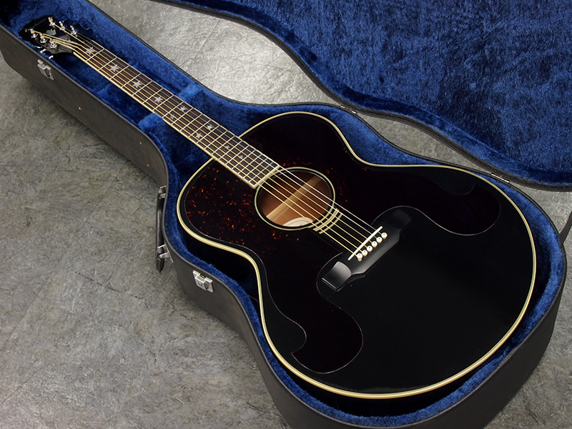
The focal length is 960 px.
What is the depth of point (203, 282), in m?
1.351
